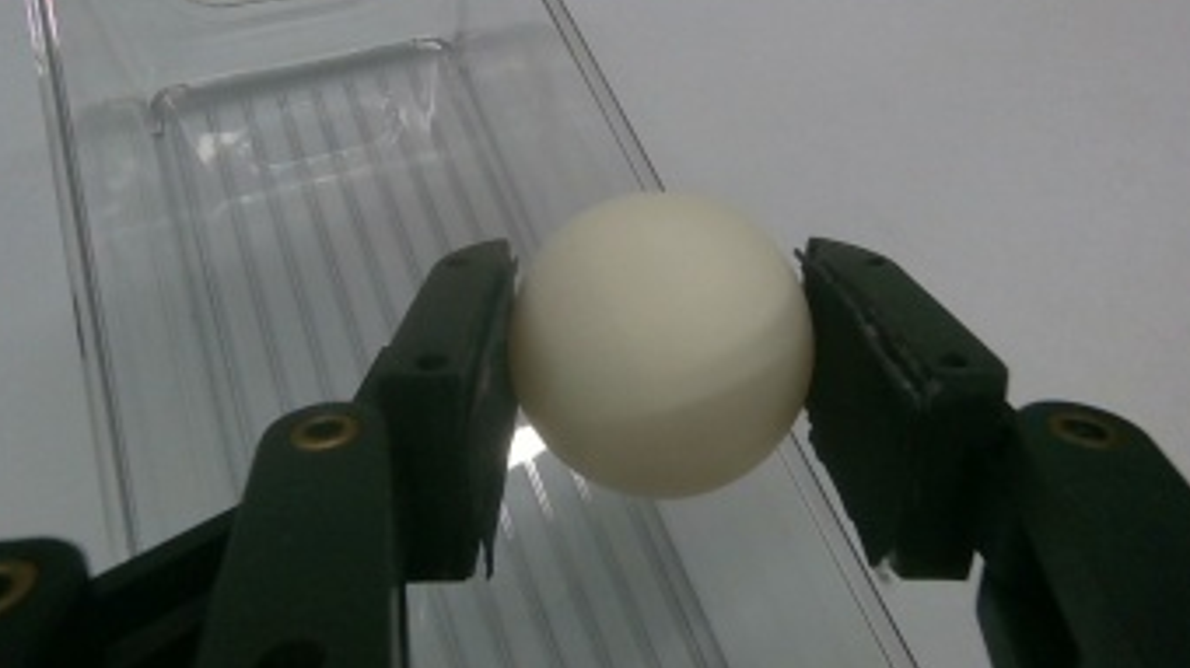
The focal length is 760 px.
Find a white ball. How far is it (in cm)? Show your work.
Pixel: (659, 340)
Opposite edges: (663, 194), (663, 494)
Apparent size = 494 - 194 = 300 px
True size ≈ 3.7 cm
Distance from the camera = focal length × true size / apparent size = 760 × 3.7 / 300 = 9.4 cm
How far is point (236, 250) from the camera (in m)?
0.205
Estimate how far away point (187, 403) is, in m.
0.186
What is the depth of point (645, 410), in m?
0.086
